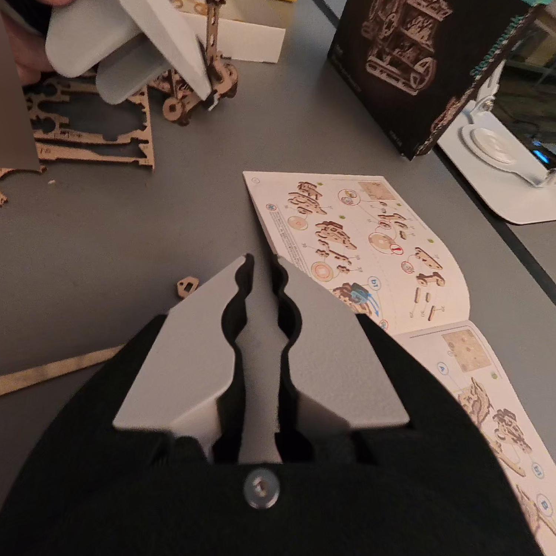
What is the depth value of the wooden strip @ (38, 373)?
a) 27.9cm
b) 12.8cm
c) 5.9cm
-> b
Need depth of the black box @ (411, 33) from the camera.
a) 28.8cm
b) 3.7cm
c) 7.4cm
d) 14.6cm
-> a
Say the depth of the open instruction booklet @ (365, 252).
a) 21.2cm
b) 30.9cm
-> a
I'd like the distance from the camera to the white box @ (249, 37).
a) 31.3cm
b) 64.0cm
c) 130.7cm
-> a
